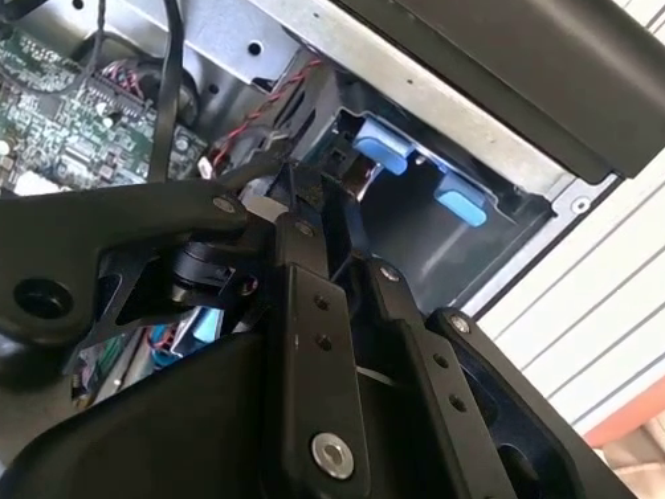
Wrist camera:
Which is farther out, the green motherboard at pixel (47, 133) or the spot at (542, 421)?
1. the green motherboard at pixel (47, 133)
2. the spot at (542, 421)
1
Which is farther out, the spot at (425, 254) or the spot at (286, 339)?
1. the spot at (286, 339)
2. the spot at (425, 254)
2
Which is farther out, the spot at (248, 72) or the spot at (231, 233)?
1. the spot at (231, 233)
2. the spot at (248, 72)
2
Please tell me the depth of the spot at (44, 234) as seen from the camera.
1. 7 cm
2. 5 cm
1
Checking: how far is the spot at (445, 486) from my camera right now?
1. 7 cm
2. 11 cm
1
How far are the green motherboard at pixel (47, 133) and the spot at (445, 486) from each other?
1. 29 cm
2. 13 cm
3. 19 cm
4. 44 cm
1
